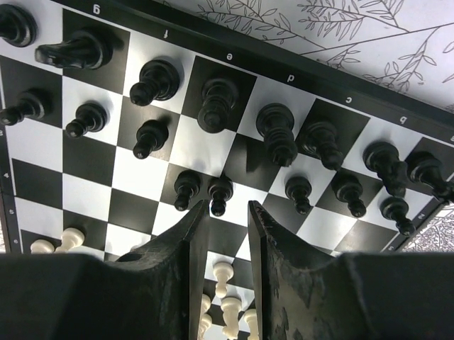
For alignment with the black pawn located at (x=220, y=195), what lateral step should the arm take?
0.4cm left to line up with the black pawn located at (x=220, y=195).
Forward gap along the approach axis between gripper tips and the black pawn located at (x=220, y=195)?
Approximately 1.4cm.
